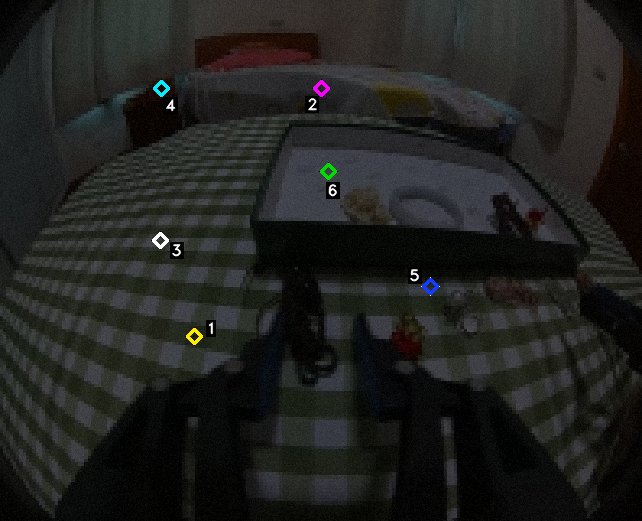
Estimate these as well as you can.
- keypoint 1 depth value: 11.9 centimeters
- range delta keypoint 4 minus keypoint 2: 73.5 centimeters
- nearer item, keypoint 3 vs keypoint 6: Keypoint 3
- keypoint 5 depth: 15.0 centimeters
